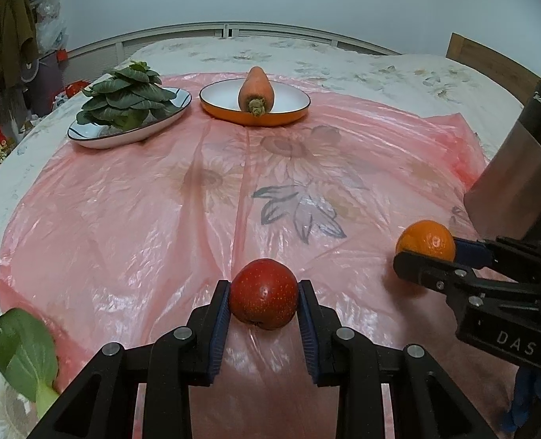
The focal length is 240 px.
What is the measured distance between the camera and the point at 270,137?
274 mm

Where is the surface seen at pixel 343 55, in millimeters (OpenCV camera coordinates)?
(352, -775, 916)

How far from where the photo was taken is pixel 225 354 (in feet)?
0.381

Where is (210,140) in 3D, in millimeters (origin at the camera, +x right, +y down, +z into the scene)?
(-65, -87, 249)

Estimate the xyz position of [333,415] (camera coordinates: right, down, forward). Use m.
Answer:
(0.035, 0.105, 0.095)

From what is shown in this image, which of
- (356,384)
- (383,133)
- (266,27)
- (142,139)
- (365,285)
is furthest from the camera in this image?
(266,27)

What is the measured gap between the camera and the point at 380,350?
0.068 m

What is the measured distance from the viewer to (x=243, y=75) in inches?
16.42

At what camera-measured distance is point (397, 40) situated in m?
1.410

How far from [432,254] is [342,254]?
0.225ft

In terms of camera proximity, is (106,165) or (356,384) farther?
(106,165)

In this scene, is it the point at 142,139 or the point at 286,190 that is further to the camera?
the point at 142,139

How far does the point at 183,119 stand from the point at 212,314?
280 millimetres

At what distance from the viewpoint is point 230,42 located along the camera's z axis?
824 millimetres

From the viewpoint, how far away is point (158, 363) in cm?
5.7

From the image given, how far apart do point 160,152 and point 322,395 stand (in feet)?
0.813

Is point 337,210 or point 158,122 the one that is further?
point 158,122

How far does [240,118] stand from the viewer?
290 mm

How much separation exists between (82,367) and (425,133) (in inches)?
20.12

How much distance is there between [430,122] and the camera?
0.352 metres

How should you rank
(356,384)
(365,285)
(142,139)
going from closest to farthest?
(356,384) → (365,285) → (142,139)

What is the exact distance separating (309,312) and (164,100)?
0.306 metres

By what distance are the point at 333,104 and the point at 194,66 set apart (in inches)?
14.50
